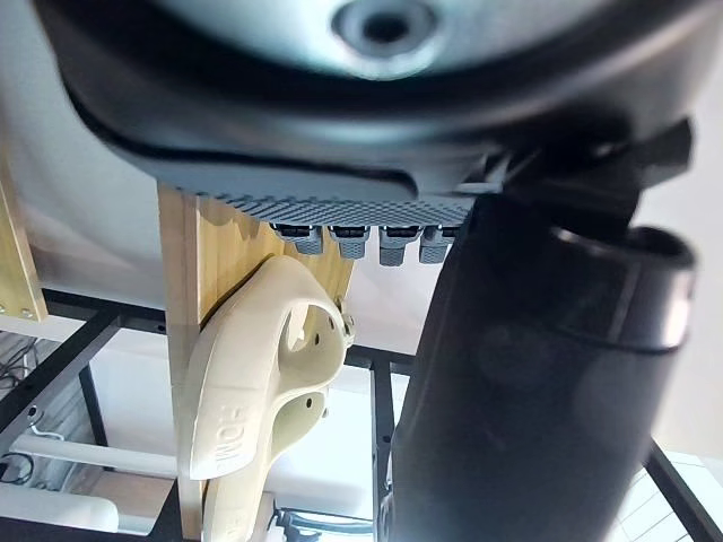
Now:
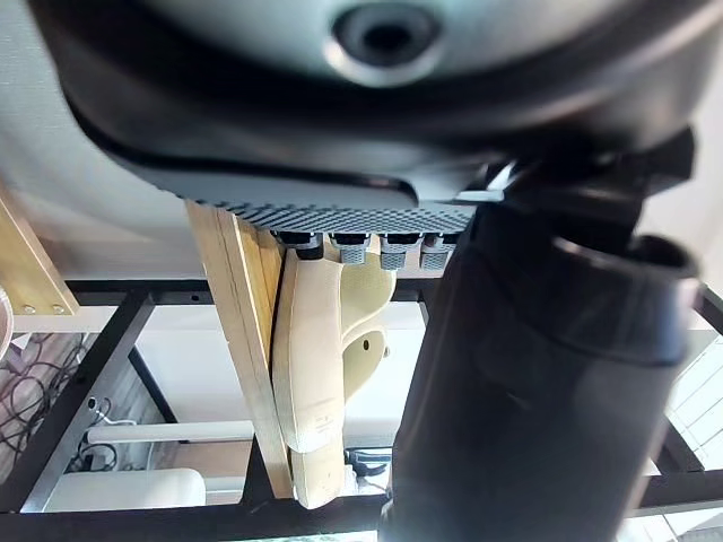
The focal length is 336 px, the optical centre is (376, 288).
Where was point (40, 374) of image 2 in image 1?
out of view
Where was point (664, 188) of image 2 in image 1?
on the gripper
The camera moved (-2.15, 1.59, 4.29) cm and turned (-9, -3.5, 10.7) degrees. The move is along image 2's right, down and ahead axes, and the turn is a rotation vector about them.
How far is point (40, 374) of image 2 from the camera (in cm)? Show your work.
In image 1: out of view, so can't triangulate
Depth by eye ≈ 89.9 cm
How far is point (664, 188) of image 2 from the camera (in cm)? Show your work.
In image 1: it moves with the camera, so can't triangulate
Depth by eye ≈ 5.0 cm
